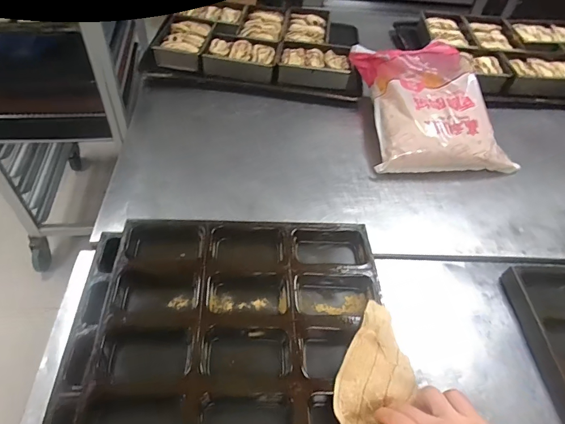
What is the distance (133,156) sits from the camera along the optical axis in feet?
2.65

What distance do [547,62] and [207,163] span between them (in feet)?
3.12

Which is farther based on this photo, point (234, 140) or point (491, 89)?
point (491, 89)

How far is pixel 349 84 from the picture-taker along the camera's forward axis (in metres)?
0.99

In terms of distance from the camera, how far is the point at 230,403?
18.53 inches

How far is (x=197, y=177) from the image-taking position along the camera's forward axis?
2.632ft

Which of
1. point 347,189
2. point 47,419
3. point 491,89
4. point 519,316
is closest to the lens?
point 47,419

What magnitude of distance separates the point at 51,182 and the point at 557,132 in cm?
164.3

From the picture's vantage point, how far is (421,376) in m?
0.59

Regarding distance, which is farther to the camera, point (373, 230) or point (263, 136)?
point (263, 136)

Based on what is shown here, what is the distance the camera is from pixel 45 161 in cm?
138.6

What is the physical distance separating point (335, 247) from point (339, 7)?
2.43 metres

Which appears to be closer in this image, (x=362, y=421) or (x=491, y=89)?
(x=362, y=421)

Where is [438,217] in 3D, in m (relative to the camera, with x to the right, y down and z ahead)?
(0.307, 0.010, 0.779)

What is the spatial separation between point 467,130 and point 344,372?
0.59m

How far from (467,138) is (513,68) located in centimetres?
40.3

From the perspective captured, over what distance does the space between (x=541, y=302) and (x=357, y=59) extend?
657 millimetres

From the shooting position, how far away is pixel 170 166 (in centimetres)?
80.9

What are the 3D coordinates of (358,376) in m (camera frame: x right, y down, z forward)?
(0.093, 0.204, 0.481)

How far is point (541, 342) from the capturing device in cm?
63.3

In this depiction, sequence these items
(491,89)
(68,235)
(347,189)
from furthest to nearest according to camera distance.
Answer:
(68,235)
(491,89)
(347,189)

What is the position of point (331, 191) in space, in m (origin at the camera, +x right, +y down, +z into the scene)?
(0.098, -0.041, 0.788)

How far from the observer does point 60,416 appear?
45.7 centimetres
